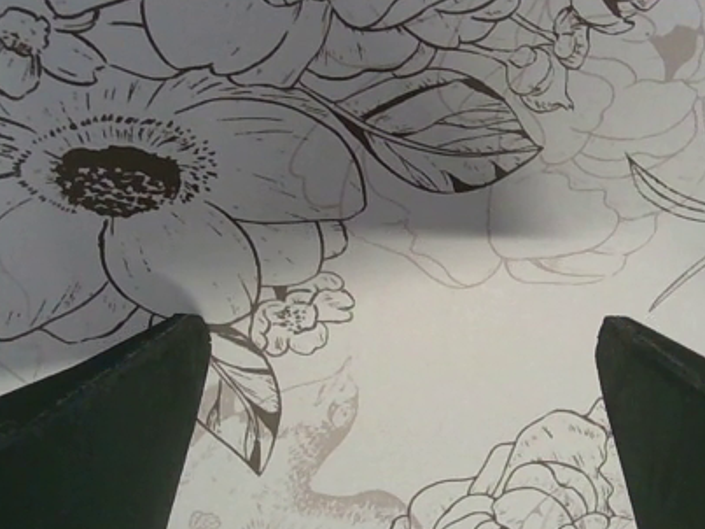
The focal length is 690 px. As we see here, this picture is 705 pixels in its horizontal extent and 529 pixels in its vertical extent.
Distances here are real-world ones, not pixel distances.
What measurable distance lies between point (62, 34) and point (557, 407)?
15.5 cm

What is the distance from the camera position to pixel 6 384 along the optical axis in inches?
5.99

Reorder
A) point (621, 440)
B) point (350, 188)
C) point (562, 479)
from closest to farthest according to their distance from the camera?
point (621, 440), point (350, 188), point (562, 479)

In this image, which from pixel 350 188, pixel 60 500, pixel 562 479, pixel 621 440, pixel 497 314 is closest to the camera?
pixel 60 500

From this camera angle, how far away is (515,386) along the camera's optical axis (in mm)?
188

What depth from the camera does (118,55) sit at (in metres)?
0.130

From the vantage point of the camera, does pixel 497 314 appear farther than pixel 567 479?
No

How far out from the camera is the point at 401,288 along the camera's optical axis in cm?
16.6

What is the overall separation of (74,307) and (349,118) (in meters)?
0.070

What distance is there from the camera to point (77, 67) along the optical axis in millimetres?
129

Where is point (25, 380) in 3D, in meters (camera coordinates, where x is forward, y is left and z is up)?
(0.153, 0.070, -0.025)

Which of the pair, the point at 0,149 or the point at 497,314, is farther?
the point at 497,314

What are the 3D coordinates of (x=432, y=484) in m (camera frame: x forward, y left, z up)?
(0.195, -0.023, -0.062)

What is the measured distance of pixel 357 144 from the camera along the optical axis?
0.148 metres

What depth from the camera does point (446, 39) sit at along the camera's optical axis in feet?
0.469

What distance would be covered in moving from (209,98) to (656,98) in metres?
0.106

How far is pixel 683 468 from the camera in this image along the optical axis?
100mm

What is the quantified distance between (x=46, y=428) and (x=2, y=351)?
67 mm

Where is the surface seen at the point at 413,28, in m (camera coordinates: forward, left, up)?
(0.140, -0.013, 0.049)

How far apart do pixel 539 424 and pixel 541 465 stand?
1.6cm

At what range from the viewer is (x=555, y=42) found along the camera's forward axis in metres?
0.149

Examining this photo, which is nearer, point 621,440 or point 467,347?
point 621,440
